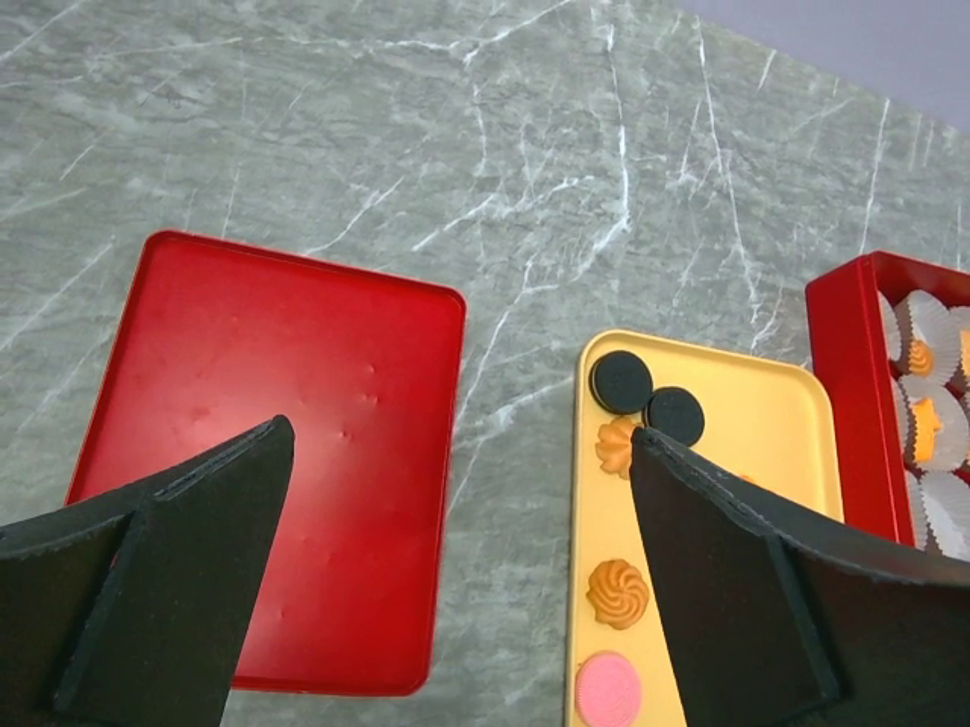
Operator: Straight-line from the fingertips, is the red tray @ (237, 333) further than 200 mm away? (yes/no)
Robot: yes
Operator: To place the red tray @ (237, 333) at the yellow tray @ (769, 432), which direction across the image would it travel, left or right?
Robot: right
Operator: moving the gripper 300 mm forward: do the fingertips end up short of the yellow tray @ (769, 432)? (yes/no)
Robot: no
